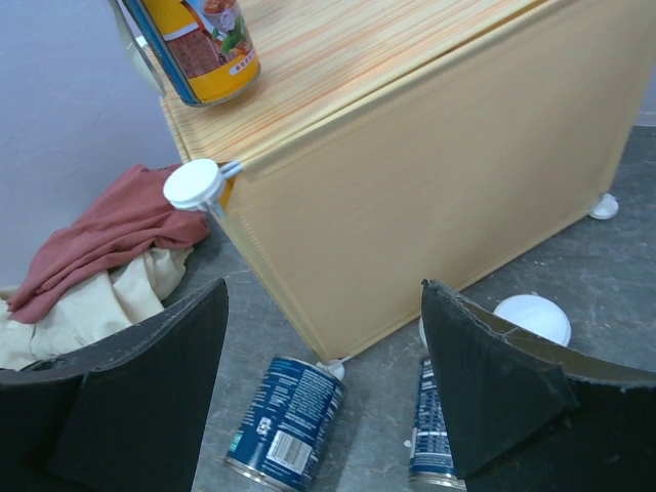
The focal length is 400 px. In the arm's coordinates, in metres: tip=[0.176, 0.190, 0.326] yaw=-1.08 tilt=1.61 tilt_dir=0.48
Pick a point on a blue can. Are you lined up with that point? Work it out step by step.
Blue can: at (432, 461)
Spot straight below the gripper: (406, 463)
Offset right in the picture ~ 0.022 m
Offset up in the picture ~ -0.006 m
Picture right, in the arm's axes = (cos(yaw), sin(yaw)) = (cos(-1.08), sin(-1.08)) = (0.471, -0.882)
Picture up, in the arm's axes = (-sin(yaw), cos(yaw)) = (0.882, 0.471)
Move = offset right * picture right + offset up * picture up = 0.022 * (0.471, -0.882) + (-0.006) * (0.882, 0.471) = (0.005, -0.022) m
Goal = tip + move = (0.176, 0.190) + (0.005, -0.022) = (0.181, 0.168) m
Distance to move = sqrt(0.005**2 + (-0.022)**2) = 0.023 m
Lined up (within 0.02 m)? 0.023 >= 0.02, so no
